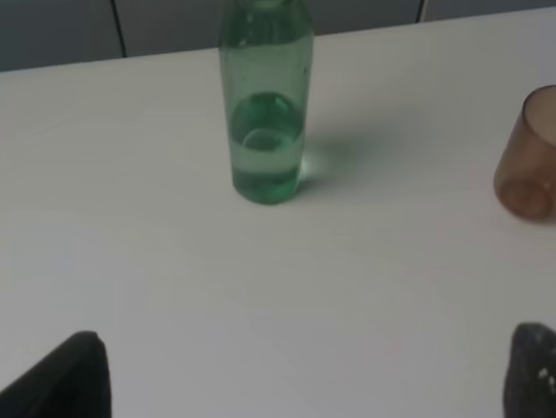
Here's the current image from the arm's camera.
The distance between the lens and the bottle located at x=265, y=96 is 43.0 centimeters.
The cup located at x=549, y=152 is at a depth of 45.4 centimeters.
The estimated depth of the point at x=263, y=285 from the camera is 47.8 centimeters.
